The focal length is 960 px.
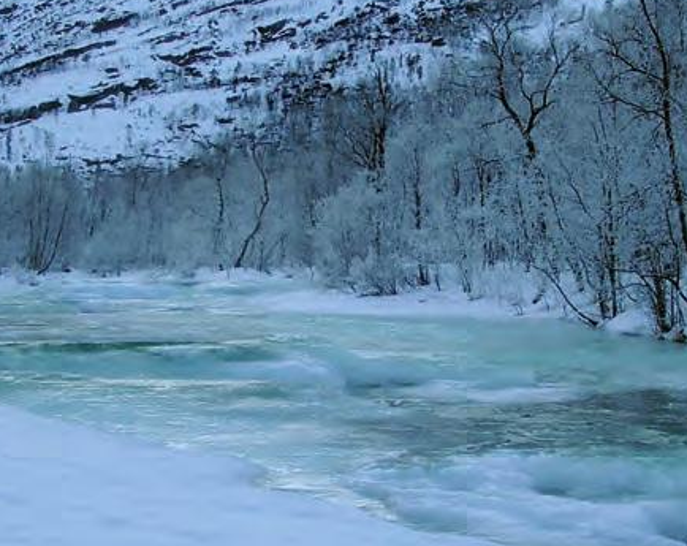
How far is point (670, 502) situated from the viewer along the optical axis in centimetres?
879

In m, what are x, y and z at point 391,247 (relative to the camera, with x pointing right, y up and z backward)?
(2.19, 1.13, -42.98)

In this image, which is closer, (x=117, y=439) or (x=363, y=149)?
(x=117, y=439)

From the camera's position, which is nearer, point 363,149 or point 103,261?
point 363,149

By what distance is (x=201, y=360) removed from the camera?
20.5 metres

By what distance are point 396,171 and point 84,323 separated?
20.3 meters

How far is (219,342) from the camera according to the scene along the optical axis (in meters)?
24.3

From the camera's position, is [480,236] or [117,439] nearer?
[117,439]

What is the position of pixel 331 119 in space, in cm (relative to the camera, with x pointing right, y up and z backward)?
(-68, 976, -6153)

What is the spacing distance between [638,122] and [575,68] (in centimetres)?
1100

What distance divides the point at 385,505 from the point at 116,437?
2.93m

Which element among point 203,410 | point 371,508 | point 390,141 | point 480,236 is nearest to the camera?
point 371,508

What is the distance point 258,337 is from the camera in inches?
1004

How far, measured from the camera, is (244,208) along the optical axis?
247ft

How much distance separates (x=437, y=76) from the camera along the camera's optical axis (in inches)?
2379

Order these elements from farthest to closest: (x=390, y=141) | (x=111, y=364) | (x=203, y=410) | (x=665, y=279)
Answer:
(x=390, y=141) > (x=665, y=279) > (x=111, y=364) > (x=203, y=410)

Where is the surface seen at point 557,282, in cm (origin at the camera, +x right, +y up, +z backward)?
(631, -28, -2789)

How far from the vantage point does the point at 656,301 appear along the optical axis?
78.1ft

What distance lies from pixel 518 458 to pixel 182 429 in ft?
13.8

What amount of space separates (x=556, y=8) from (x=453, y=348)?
1816 centimetres

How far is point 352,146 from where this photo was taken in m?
57.8

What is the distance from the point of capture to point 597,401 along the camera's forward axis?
1501cm

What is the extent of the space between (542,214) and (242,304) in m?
16.0
